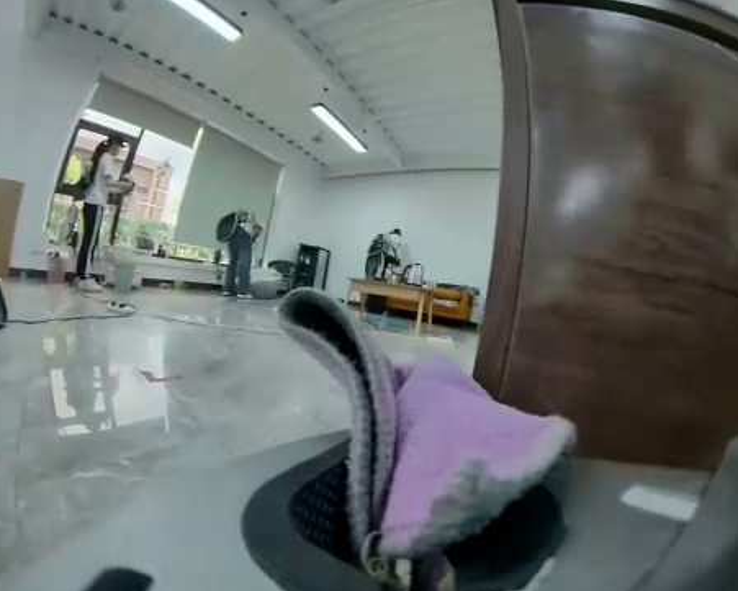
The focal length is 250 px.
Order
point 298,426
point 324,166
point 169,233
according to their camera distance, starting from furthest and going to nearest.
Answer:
point 324,166 > point 169,233 > point 298,426

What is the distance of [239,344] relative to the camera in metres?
1.107

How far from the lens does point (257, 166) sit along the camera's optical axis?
4042mm

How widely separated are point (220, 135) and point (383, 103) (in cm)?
262.9

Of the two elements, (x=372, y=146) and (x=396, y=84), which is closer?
(x=396, y=84)

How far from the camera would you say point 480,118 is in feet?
9.011

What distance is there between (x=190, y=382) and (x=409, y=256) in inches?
157.30

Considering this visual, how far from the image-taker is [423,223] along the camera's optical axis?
419.9cm

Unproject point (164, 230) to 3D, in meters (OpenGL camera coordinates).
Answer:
(-2.999, 0.966, -3.052)

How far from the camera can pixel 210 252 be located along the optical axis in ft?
12.152

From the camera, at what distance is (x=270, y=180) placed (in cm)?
431.2

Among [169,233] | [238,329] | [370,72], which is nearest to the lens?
[238,329]

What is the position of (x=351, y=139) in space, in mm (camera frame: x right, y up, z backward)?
(-291, 2295, -3340)

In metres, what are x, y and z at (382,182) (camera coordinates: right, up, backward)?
(0.233, 2.189, -4.567)

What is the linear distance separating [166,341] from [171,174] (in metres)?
3.454

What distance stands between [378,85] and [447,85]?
83.9 cm

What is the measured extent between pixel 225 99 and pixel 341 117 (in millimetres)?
1842

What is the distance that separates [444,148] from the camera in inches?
144.08

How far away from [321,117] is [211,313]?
2.737 metres

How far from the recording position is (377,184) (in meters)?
4.602

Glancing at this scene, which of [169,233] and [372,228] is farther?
[372,228]

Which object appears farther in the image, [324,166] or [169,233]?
[324,166]

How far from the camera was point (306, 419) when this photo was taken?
0.539 meters
